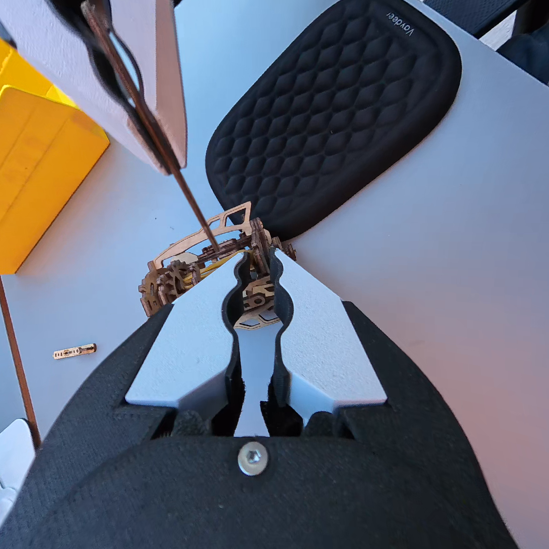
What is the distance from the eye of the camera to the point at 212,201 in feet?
0.80

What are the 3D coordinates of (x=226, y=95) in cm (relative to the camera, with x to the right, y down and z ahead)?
(-4.7, -17.0, 24.7)

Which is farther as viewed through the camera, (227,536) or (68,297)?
(68,297)

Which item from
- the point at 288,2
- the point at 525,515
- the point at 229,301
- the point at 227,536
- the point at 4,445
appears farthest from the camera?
the point at 4,445

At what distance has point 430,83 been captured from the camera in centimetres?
16.3

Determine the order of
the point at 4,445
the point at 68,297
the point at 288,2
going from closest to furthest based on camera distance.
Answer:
the point at 288,2, the point at 68,297, the point at 4,445

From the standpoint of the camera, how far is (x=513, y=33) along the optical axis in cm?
38.6

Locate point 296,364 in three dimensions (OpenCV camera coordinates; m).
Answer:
(0.006, 0.025, 0.073)

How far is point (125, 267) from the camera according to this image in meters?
0.28

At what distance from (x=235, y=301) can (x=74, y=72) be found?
0.349 ft

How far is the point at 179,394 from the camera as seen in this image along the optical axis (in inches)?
2.52

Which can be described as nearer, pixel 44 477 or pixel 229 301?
pixel 44 477

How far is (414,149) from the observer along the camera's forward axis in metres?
0.18

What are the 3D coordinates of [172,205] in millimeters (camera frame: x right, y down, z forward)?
(-106, -70, 263)

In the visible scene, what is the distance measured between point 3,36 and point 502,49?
44.4cm

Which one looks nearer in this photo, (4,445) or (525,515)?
(525,515)

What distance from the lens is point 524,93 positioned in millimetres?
161

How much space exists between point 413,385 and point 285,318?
0.151 feet

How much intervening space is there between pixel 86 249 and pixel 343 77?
32.8 centimetres

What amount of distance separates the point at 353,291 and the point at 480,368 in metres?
0.08

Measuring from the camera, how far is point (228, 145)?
0.22 meters

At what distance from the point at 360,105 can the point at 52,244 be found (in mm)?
406

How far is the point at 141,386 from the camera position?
6.5cm
